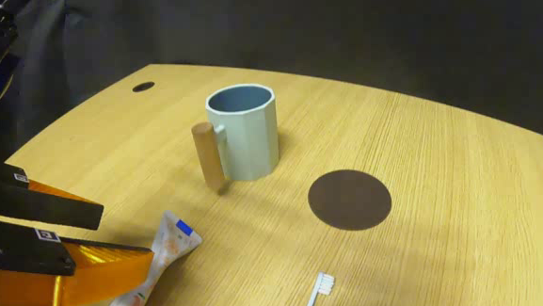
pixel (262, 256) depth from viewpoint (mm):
266
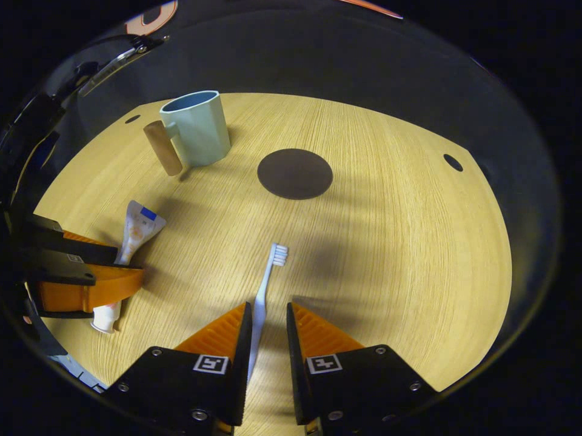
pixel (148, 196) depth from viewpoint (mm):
204
